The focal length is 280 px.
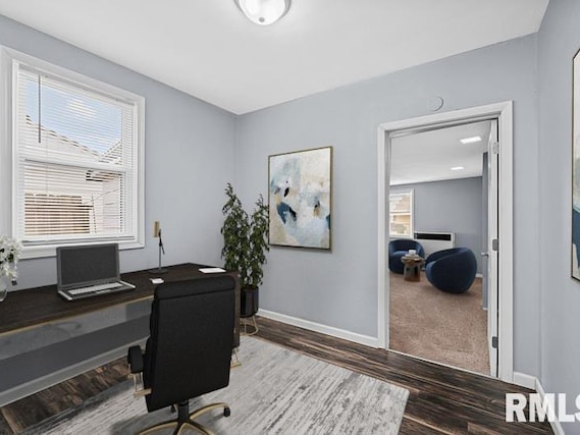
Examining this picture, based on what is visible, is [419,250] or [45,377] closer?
[45,377]

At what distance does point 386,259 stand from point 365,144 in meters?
1.15

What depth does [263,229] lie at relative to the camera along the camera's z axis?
3.21 meters

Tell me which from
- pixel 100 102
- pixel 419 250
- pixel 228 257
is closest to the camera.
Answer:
pixel 100 102

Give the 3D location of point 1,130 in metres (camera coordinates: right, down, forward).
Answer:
(-1.95, -0.59, 1.99)

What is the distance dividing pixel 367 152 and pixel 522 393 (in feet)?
7.44

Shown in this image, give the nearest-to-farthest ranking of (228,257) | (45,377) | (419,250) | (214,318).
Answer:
(214,318) < (45,377) < (228,257) < (419,250)

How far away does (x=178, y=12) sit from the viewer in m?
1.92

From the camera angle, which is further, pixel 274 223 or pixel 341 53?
pixel 274 223

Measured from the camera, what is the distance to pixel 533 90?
6.41 ft

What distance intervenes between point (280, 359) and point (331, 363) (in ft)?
1.48

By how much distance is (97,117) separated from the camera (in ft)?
8.25

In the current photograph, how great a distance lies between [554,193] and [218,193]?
10.4 ft

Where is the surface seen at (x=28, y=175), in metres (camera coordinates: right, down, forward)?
(-1.93, -0.31, 2.16)

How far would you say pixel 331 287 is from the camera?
2963mm

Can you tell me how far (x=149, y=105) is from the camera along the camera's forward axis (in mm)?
2831

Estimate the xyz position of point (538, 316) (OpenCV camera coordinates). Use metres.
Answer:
(1.82, 0.72, 1.94)

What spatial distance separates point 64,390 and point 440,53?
153 inches

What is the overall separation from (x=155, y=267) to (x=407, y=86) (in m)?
3.00

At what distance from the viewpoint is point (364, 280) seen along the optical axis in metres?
2.74

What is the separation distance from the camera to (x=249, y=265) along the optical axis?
10.4 ft

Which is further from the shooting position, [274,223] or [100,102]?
[274,223]

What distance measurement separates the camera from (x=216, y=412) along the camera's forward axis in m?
1.84
